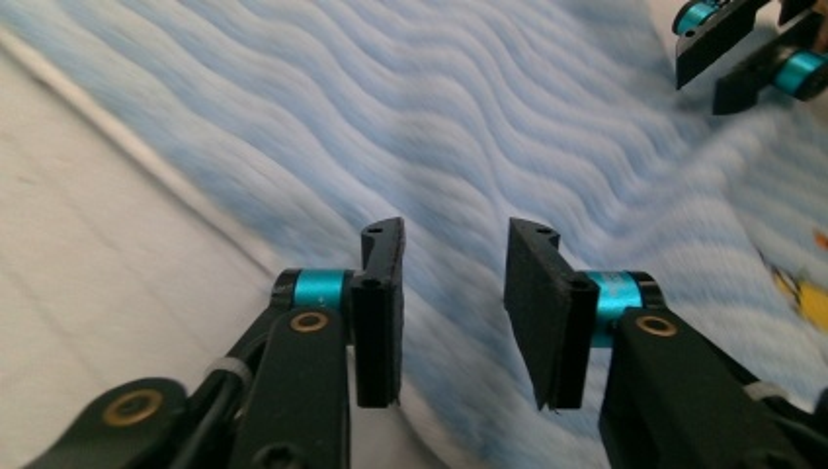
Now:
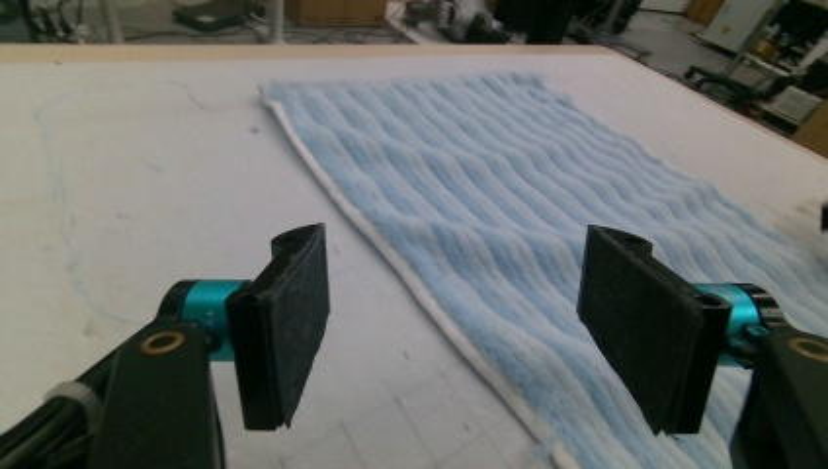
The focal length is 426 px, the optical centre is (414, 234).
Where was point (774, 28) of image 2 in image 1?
out of view
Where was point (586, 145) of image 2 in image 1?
out of view
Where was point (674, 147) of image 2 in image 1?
out of view
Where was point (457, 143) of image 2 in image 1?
out of view
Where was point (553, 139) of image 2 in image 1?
out of view
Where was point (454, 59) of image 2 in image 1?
out of view
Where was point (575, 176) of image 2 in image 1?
out of view
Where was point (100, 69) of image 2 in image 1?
out of view
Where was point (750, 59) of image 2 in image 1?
out of view
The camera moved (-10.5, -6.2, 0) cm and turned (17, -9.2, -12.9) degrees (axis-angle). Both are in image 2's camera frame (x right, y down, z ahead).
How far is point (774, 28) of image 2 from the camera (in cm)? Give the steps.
Match in image 1: out of view, so can't triangulate
Depth by eye ≈ 317.7 cm
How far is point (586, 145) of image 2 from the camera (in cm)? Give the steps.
Match in image 1: out of view, so can't triangulate
Depth by eye ≈ 33.0 cm
